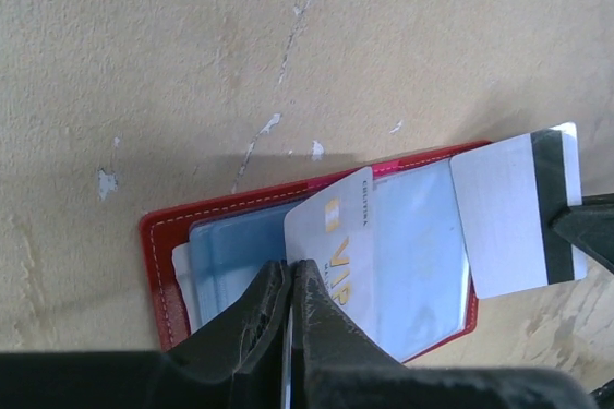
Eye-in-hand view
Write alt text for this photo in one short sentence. Black gripper fingers reach over an open red card holder with cards on a worn beige surface.
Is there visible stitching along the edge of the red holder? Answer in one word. Yes
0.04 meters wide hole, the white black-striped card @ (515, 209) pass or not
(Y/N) N
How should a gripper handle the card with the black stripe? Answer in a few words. Grip it gently without bending it.
